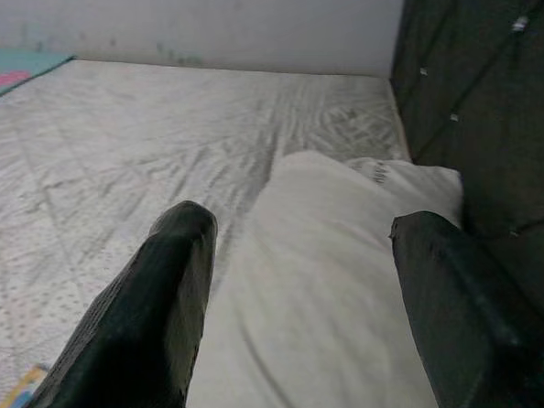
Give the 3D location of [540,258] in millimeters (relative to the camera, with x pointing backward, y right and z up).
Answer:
(-375, 271, -55)

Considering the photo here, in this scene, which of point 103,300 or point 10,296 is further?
point 10,296

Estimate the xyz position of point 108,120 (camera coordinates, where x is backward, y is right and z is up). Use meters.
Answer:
(-1.058, -0.462, 0.236)

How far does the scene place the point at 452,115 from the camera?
65.0 cm

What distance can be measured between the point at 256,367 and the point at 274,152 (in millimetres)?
641

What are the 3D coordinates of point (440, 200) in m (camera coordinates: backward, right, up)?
(-0.528, 0.238, 0.004)

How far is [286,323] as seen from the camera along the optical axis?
1.204 ft

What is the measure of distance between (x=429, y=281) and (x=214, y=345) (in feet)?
1.115

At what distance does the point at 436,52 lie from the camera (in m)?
0.765

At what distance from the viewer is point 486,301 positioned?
0.063 metres

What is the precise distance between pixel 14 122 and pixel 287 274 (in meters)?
1.025

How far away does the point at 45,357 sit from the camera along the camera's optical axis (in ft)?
1.663

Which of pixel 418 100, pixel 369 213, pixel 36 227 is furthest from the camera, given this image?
pixel 418 100

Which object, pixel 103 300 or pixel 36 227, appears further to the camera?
pixel 36 227

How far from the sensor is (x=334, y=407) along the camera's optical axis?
30.0 centimetres

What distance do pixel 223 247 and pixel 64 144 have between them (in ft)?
1.869

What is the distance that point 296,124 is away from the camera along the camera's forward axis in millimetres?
1026

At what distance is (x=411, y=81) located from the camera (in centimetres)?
95.7

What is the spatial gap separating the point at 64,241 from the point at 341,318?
1.811ft

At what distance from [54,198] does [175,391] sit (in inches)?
32.88

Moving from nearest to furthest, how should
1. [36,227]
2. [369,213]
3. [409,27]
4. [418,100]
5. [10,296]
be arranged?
1. [369,213]
2. [10,296]
3. [36,227]
4. [418,100]
5. [409,27]

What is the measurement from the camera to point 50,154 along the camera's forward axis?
0.918 meters

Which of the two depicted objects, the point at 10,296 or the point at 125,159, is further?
the point at 125,159
